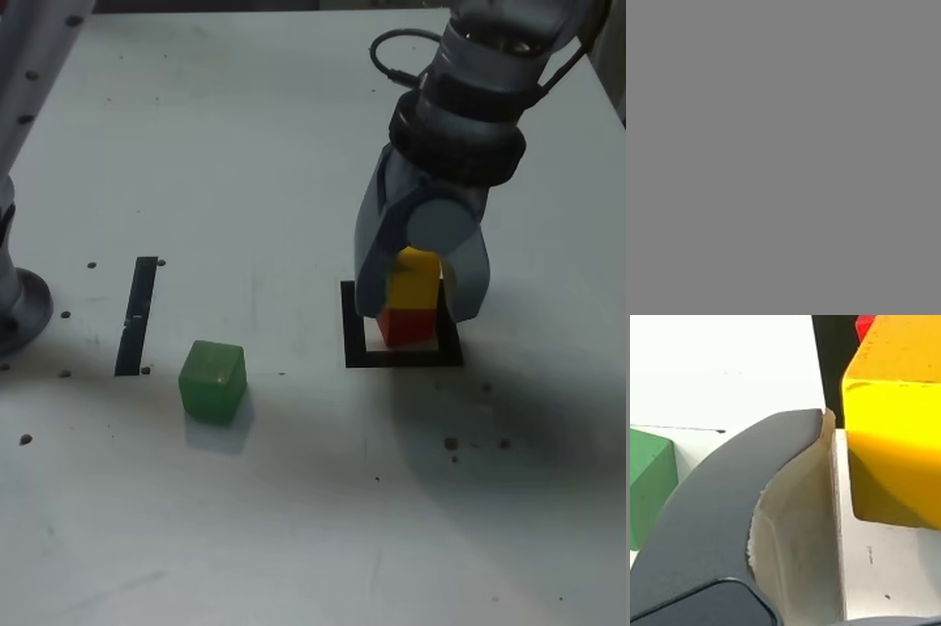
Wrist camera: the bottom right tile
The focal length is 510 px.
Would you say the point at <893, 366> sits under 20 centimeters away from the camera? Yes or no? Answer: Yes.
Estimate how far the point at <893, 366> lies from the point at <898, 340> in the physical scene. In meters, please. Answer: 0.012 meters.
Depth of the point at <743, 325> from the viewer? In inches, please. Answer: 7.8 inches.
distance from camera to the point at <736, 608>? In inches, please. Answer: 2.8 inches.
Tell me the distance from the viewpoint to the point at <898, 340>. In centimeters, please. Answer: 11.2 centimeters.
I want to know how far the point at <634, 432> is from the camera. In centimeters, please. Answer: 25.2 centimeters.
